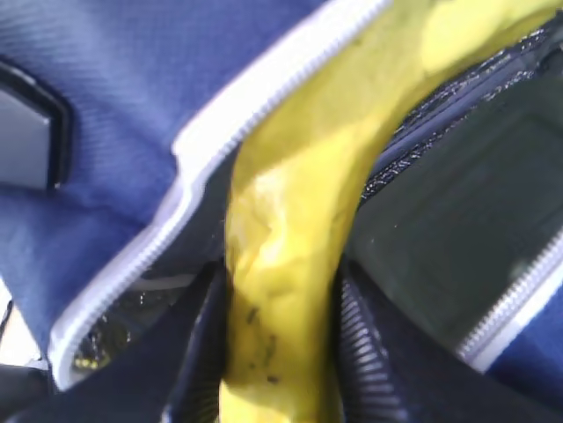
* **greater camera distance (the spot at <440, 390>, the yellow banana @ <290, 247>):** yellow banana @ <290, 247>
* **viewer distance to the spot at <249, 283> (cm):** 9.5
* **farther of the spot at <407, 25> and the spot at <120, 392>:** spot at <407, 25>
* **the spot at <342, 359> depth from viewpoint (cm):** 10.2
